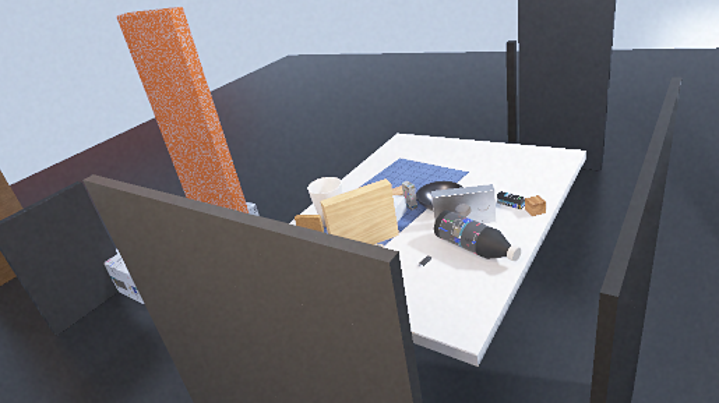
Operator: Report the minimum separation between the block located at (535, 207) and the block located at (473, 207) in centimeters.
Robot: 7.3 cm
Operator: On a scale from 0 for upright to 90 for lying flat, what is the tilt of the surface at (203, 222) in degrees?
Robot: 0°
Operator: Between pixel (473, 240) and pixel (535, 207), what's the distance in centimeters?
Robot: 20.6 cm
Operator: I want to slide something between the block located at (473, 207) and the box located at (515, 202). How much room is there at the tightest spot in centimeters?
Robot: 5.0 cm
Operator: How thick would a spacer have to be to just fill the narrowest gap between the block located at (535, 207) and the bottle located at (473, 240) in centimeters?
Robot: 13.8 cm
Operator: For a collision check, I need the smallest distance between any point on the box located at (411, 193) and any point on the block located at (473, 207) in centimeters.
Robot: 7.8 cm
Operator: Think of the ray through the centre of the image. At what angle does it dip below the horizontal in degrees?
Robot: 30°
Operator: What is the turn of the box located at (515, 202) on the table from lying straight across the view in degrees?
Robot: 44°
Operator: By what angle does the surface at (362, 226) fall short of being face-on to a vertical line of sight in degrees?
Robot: 90°
